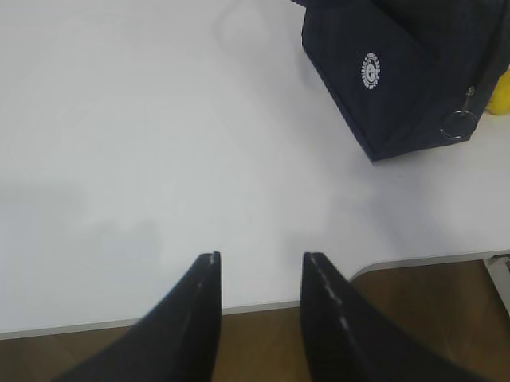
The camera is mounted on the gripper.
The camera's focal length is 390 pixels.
[request] Up or down from the gripper's aim in the wrist cam: how far to the spot at <406, 79>? Tell me briefly.
[reply] The spot at <406, 79> is 0.035 metres up.
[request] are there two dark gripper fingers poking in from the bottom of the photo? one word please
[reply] yes
[request] The spot at <406, 79> is on the left or the right of the end effector? Tell me briefly.
[reply] Right, no doubt.
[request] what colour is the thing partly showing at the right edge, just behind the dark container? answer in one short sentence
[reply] it's yellow.
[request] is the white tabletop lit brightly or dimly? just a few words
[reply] brightly lit
[request] how much do we translate the arm in the plane at right angles to the fingers to target the small round white logo at <368, 71>
Reply in plain English.
[reply] Needs 0.099 metres right and 0.038 metres up to point at the small round white logo at <368, 71>.
[request] how far forward along the approach axis is the small round white logo at <368, 71> relative to the finger tips
Tell me briefly.
[reply] Approximately 0.274 metres.
